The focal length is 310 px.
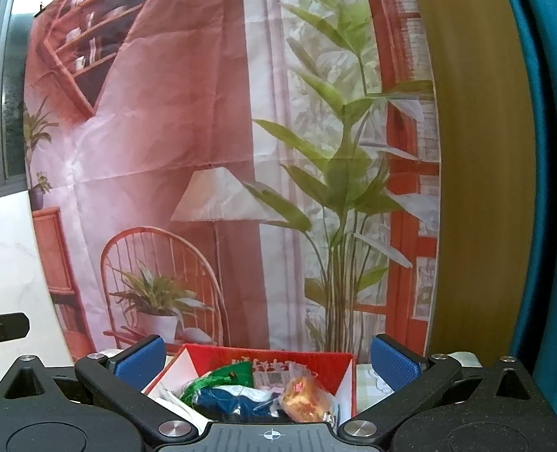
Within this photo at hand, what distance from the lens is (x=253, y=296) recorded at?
75.0cm

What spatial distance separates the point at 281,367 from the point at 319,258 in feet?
0.875

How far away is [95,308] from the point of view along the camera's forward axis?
0.930 m

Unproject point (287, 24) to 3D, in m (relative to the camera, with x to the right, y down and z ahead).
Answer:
(0.023, -0.450, 0.593)

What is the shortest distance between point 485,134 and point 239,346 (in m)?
0.797

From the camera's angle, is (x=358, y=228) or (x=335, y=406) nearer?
(x=335, y=406)

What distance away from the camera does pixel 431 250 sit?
0.614 m

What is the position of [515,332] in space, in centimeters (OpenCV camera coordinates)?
(54.0, 22.0, 53.2)

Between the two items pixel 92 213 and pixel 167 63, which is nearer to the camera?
pixel 167 63

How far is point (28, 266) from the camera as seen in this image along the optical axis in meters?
0.979

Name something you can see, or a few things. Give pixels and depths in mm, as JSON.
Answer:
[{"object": "red box", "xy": [317, 362], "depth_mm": 483}, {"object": "orange plush", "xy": [304, 398], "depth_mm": 388}]

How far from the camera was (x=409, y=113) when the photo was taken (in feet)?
1.870

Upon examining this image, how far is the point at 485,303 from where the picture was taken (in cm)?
60.3

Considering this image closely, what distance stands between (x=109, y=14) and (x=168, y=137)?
0.500 m

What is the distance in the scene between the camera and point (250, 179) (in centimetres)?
69.2

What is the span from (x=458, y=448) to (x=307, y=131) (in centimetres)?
64.2

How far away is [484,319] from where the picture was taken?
1.995 ft

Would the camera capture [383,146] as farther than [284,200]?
No
